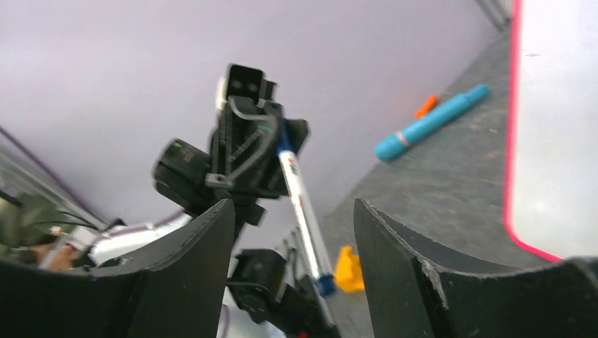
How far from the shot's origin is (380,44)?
0.708 meters

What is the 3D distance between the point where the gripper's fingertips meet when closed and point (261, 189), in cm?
11.8

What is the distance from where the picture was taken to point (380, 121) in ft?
2.457

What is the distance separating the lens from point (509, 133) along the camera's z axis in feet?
1.443

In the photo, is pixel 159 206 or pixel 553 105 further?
pixel 159 206

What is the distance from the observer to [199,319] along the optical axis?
0.306 feet

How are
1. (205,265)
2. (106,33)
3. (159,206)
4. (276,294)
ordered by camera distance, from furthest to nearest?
(159,206) → (106,33) → (276,294) → (205,265)

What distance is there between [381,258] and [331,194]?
68.1 cm

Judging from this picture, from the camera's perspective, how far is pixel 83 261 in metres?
0.448

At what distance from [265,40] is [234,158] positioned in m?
0.498

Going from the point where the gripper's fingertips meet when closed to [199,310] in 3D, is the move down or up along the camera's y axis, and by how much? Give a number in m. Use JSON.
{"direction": "down", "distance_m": 0.026}

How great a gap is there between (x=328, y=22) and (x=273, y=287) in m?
0.569

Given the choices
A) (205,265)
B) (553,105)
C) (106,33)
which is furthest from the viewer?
(106,33)

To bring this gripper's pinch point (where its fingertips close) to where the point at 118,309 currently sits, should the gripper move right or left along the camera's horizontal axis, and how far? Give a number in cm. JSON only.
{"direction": "left", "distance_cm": 3.1}

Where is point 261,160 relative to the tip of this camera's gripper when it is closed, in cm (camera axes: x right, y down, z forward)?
(-2.6, -2.4, 8.2)

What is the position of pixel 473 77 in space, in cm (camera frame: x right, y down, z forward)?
(37.1, -19.7, 63.7)

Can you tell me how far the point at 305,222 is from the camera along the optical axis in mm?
171

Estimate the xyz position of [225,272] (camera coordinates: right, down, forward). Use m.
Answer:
(-0.029, 0.041, 0.122)

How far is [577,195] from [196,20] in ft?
2.249

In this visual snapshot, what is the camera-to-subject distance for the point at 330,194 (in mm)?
776

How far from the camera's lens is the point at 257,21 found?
66.1 centimetres

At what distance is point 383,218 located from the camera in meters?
0.112

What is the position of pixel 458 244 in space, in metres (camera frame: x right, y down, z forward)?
(0.198, 0.092, 0.373)

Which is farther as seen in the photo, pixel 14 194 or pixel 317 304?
pixel 14 194

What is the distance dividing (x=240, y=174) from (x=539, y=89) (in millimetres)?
260

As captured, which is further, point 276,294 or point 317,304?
point 317,304

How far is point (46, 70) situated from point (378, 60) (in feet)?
2.361
